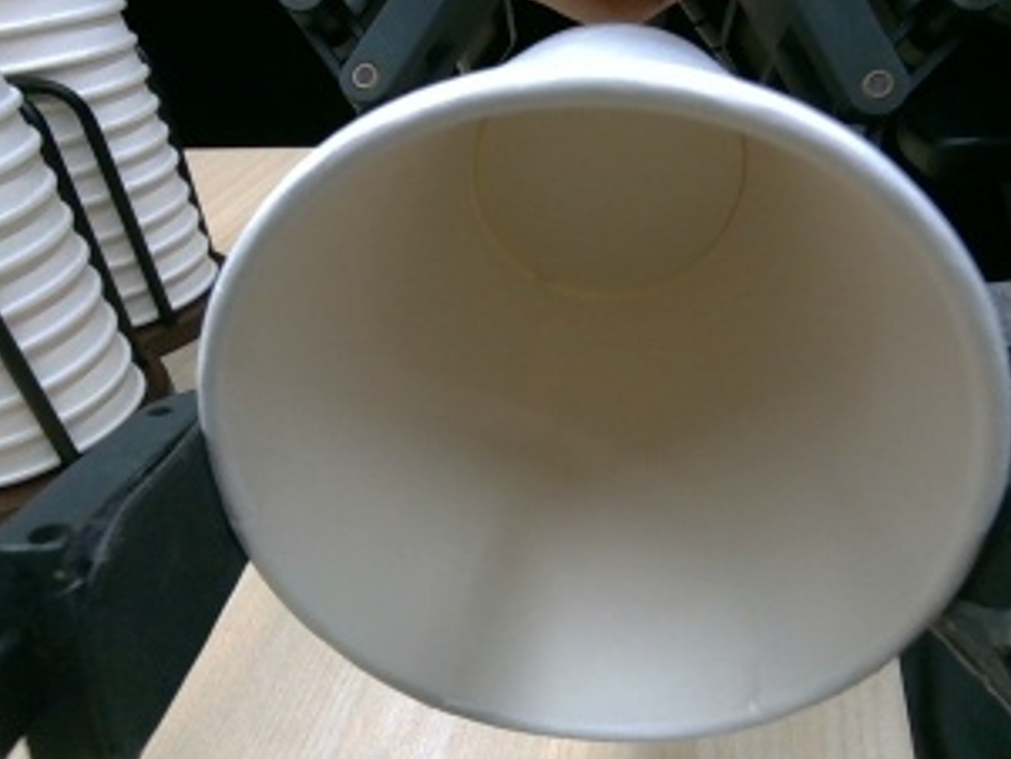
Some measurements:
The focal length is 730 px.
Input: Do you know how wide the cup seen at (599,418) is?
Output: 7.7 centimetres.
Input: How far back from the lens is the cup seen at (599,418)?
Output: 11.8 centimetres.
